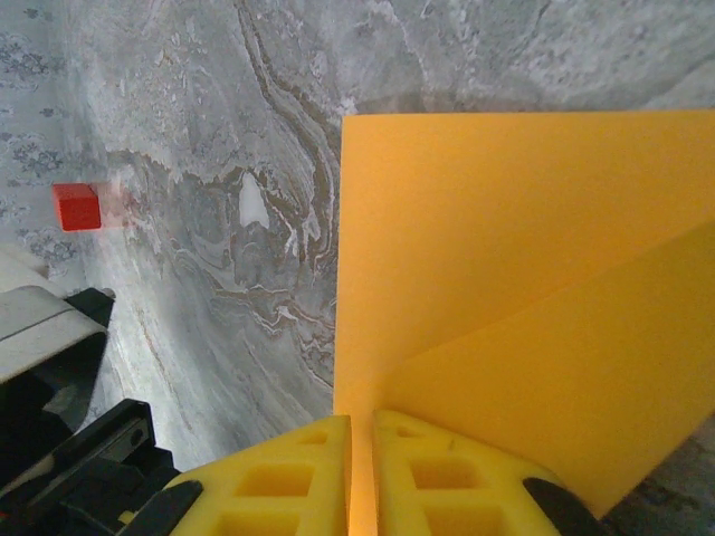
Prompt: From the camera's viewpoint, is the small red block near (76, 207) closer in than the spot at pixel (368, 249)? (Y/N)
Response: N

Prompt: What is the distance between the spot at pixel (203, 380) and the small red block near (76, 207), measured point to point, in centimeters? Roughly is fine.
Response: 26 centimeters

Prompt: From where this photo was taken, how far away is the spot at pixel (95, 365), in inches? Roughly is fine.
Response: 5 inches

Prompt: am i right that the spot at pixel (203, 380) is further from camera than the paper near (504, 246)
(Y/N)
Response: Y

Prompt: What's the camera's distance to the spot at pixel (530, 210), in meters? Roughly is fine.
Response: 0.06 meters

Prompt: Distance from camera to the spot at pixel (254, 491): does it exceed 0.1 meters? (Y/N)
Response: N

